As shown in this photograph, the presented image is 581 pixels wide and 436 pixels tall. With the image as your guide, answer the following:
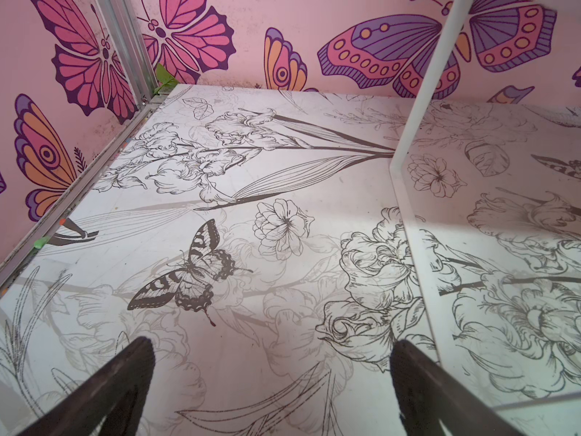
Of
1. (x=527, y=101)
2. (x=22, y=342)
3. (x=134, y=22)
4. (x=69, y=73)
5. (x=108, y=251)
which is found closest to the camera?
(x=22, y=342)

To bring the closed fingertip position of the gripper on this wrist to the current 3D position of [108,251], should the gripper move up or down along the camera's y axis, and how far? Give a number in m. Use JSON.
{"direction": "up", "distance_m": 0.022}

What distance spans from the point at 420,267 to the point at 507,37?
36.0 centimetres

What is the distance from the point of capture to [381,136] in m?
0.317

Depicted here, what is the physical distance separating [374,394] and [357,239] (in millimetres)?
106

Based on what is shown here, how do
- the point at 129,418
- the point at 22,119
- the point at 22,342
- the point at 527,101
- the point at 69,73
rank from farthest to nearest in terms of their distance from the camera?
the point at 527,101, the point at 69,73, the point at 22,119, the point at 22,342, the point at 129,418

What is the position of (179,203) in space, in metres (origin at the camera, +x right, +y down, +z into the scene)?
(-0.110, -0.013, 0.233)

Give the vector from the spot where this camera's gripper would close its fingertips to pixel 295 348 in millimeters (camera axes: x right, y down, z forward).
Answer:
(9, 31, 67)

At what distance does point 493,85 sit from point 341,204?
1.126ft

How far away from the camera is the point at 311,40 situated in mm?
366

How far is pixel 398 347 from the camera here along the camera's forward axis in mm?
94

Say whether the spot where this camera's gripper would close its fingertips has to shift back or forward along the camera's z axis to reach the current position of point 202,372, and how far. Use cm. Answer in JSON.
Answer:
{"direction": "forward", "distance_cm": 5.5}

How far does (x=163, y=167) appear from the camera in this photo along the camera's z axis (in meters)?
0.264

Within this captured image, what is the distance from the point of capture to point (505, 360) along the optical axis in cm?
16.7

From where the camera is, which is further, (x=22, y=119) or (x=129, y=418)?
(x=22, y=119)

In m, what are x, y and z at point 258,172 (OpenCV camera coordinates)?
(-0.037, -0.047, 0.265)

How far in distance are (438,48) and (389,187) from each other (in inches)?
4.50

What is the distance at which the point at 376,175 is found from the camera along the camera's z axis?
27.1cm

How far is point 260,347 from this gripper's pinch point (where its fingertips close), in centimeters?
7.4

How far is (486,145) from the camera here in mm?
312

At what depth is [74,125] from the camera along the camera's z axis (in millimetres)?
298

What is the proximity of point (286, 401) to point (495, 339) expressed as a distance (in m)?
0.144

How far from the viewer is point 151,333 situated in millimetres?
161

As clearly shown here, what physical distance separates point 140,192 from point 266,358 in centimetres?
19.2

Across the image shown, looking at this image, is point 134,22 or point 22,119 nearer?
point 22,119

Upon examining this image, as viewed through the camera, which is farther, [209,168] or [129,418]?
[209,168]

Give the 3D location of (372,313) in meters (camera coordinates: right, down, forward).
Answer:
(0.057, 0.064, 0.180)
